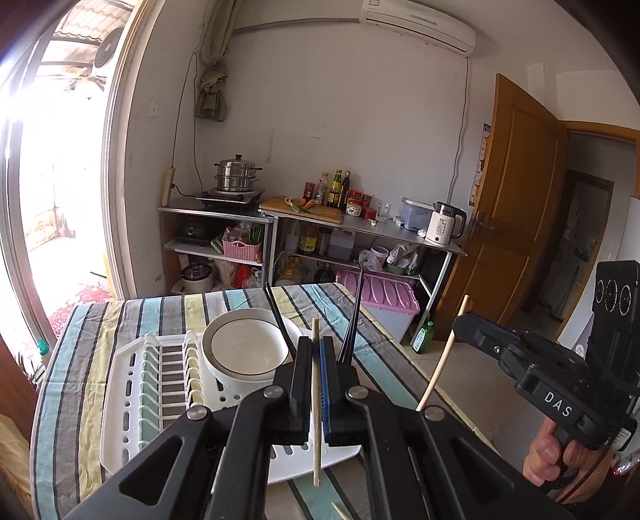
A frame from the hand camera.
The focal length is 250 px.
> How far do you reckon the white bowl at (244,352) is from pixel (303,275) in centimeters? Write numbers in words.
one hundred forty-three centimetres
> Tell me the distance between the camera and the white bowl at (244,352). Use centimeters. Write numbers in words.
thirty-five centimetres
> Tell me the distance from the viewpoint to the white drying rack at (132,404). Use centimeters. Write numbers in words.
twenty-six centimetres
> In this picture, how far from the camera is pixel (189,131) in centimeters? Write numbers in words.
one hundred twenty-three centimetres
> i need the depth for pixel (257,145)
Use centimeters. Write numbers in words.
one hundred forty-nine centimetres
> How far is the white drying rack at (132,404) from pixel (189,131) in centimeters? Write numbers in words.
one hundred sixty-two centimetres
